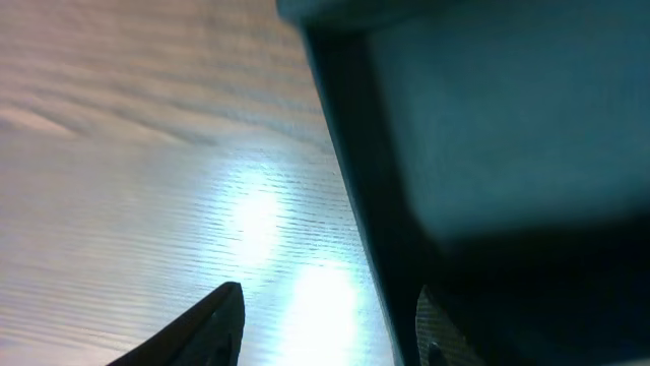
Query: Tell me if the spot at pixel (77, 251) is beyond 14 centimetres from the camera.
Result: Yep.
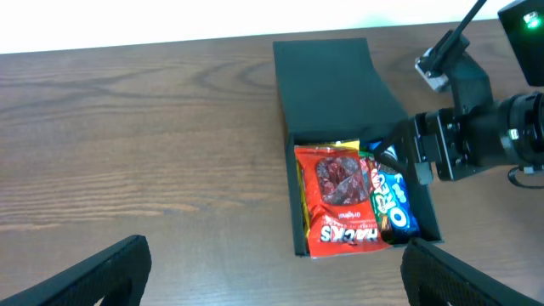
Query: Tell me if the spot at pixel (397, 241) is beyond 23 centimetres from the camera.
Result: Yep.
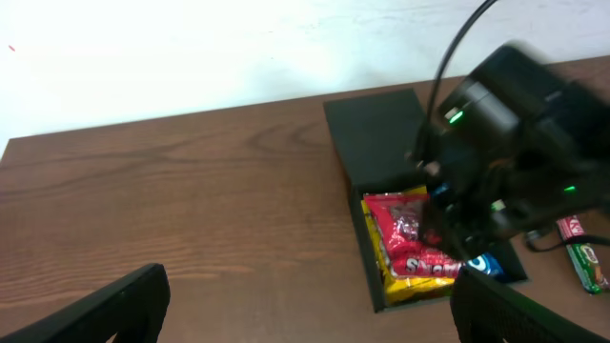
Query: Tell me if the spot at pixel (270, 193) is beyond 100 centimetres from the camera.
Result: Nope.
